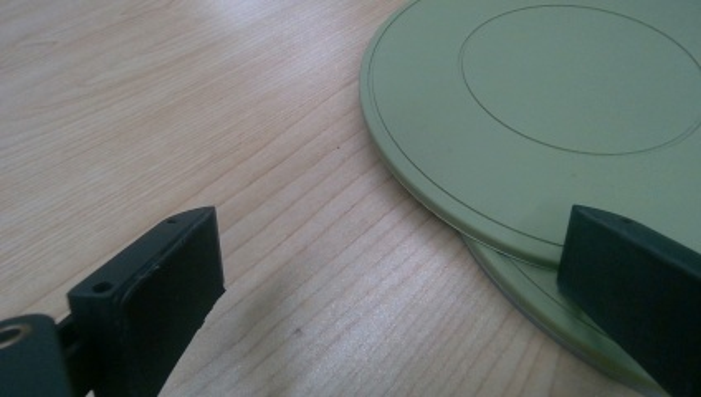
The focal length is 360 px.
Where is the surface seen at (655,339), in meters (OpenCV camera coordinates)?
(0.055, 0.026, 0.064)

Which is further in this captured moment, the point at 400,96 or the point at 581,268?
the point at 400,96

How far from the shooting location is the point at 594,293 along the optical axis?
7.6cm

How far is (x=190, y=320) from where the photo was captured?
0.07m

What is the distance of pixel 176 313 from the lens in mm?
69

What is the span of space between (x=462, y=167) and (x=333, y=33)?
115 mm

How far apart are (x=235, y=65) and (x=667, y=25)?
181 mm

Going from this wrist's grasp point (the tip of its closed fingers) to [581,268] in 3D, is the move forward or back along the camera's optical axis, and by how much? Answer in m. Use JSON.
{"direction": "back", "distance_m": 0.034}

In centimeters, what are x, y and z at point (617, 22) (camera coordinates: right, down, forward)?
(10.6, -7.0, 14.1)

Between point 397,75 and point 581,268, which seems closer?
point 581,268

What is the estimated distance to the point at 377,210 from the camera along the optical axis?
12.4cm

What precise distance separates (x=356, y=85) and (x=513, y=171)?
84 mm

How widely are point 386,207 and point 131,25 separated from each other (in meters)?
0.19

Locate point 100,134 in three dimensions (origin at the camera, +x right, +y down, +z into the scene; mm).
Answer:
(-110, -28, 156)

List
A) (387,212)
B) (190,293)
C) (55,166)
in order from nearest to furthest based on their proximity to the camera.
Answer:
(190,293), (387,212), (55,166)

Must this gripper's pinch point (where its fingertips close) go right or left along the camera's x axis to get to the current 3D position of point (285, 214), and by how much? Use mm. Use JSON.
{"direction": "left", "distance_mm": 33}

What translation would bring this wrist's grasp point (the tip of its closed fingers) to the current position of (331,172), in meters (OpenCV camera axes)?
(-0.017, -0.017, 0.021)

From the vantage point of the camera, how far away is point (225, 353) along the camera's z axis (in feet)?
0.34

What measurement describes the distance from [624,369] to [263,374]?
87 mm

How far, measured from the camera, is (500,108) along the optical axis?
0.381ft

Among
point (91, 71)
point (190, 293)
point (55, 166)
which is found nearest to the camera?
point (190, 293)

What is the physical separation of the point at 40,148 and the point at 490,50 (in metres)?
0.19

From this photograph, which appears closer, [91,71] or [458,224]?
[458,224]

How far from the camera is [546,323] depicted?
9.6 centimetres

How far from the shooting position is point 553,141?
10.6cm

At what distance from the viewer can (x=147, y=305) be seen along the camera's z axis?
6.1 cm

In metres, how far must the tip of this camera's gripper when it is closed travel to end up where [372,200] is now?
0.01
